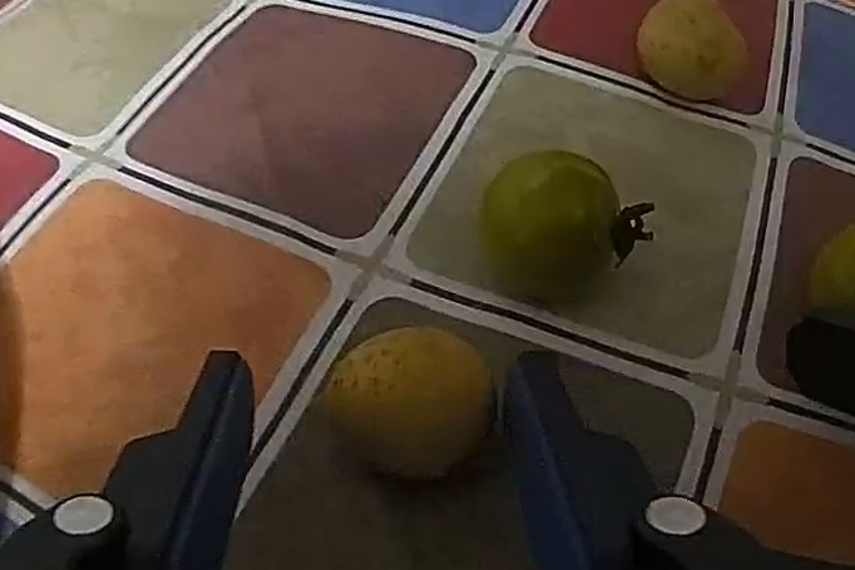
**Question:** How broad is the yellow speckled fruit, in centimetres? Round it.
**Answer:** 3 centimetres

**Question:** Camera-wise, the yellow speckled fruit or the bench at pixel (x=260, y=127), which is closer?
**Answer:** the yellow speckled fruit

